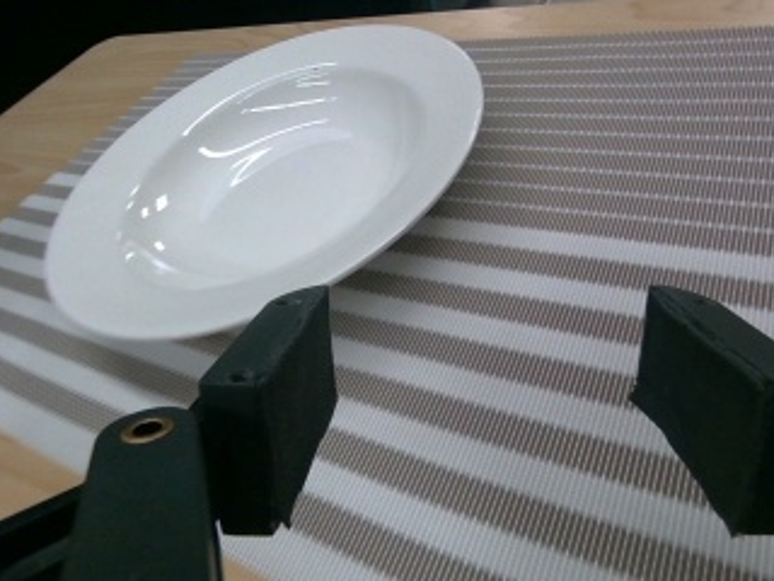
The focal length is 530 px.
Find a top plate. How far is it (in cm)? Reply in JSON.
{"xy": [272, 175], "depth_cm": 28.4}
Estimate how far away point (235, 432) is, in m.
0.069
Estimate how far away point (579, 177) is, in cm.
22.6
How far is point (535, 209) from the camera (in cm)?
22.2
